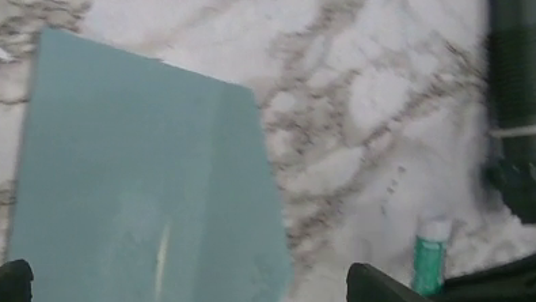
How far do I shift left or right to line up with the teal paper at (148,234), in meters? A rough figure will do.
0.03 m to the left
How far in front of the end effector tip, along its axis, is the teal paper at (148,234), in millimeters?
102 mm
